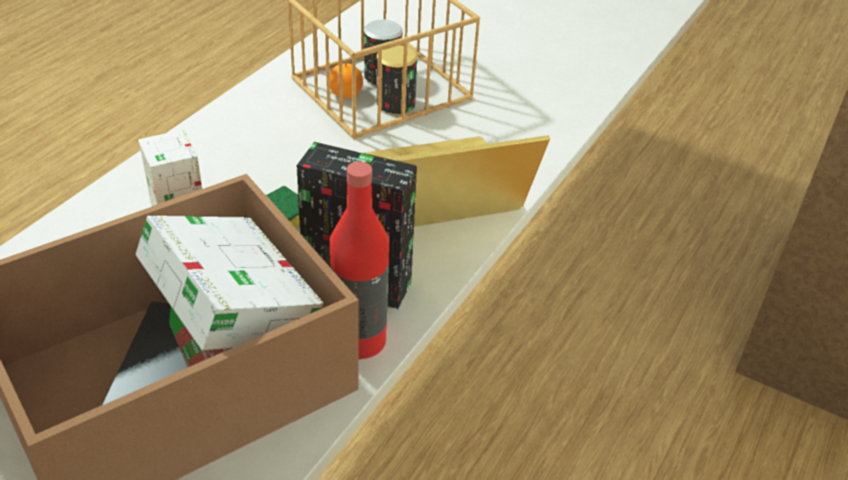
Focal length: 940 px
1. What is the distance between the camera and the bottle at pixel <363, 259>?
The distance between the camera and the bottle at pixel <363, 259> comes out to 3.9 ft.
2. How far off is the can at pixel <395, 80> from whoever took this picture?
Relative to the camera, the can at pixel <395, 80> sits at a depth of 5.6 ft.
3. Which one is closer to the lens, the surface at <298, 389> or the surface at <534, 241>, in this image?
In the comparison between the surface at <298, 389> and the surface at <534, 241>, the closer to the camera is the surface at <298, 389>.
4. Which is the closer of the two, the surface at <670, 206> or the box at pixel <223, 278>?
In the depth comparison of the surface at <670, 206> and the box at pixel <223, 278>, the closer one is the box at pixel <223, 278>.
5. Which is nearer to us in this shot, the surface at <270, 42> or the surface at <93, 456>?
The surface at <270, 42> and the surface at <93, 456> differ in depth, and the closer of them is the surface at <93, 456>.
6. What's the camera's distance to the surface at <710, 6>?
The surface at <710, 6> appears at a camera distance of 12.3 ft.
7. Depth reading at the surface at <106, 242>?
In this image, the depth of the surface at <106, 242> is roughly 4.1 ft.
8. What is the true 3D distance from the bottle at pixel <363, 259> to the can at pixel <395, 80>?
A string stretched from the bottle at pixel <363, 259> to the can at pixel <395, 80> would measure 2.0 ft.
